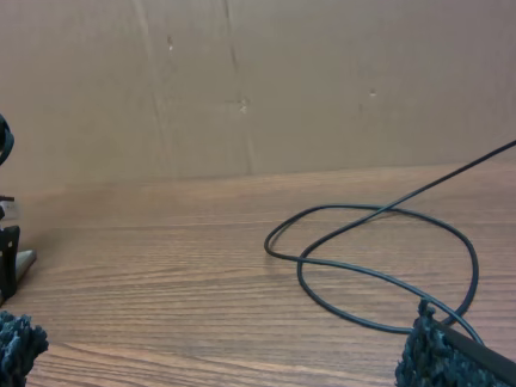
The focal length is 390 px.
Operator: Taking depth into account, what's the distance between the point at (x=63, y=7) and the brown wall near (x=236, y=62) in centimeters? A rough figure will do. Say it as you would aloud.
Robot: thirty centimetres
Operator: The point at (x=63, y=7) is further than the point at (x=93, y=351) by how much in centimeters? A rough figure will do. Say it as you would aloud.
Robot: twenty-six centimetres
Operator: How far off is the brown wall near (x=236, y=62) from whoever took this picture in centimeters? A rough figure will do. Say it as you would aloud.
Robot: fifty-eight centimetres
